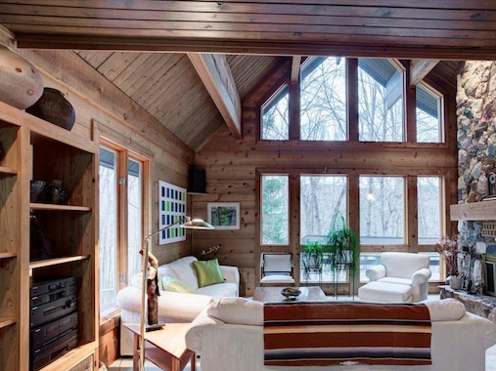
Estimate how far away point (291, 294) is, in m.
3.84
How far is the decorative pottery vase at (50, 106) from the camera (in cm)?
182.5
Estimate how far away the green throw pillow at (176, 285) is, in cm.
352.7
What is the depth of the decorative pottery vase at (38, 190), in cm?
182.4
